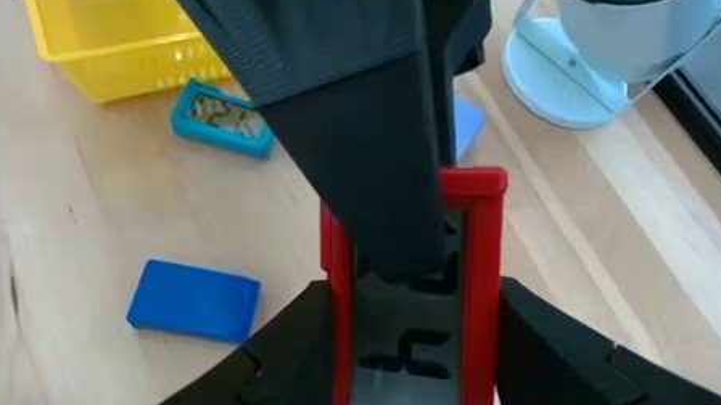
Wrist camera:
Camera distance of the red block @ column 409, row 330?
Its depth is about 3.7 inches.
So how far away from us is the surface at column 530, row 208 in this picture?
Roughly 14.1 inches.
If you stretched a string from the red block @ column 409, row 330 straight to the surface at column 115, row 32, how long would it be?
Just about 13.7 inches.
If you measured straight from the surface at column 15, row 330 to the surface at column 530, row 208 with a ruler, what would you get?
About 12.3 inches, straight-line.
